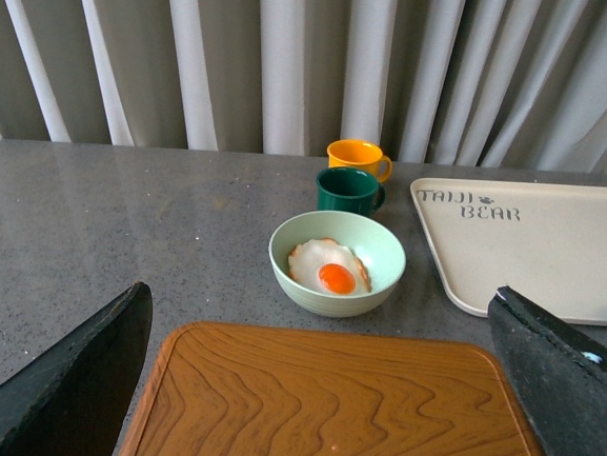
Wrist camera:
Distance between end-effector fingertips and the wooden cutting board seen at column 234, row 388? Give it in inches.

10.3 inches

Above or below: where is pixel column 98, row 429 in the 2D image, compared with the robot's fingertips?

below

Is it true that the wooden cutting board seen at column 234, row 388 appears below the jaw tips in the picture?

yes

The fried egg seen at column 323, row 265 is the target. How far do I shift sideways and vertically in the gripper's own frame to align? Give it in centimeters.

3.7 centimeters to the right, 19.7 centimeters down

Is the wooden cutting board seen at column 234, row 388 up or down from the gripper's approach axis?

down

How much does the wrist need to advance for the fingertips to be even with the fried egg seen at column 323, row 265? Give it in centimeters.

26.8 centimeters

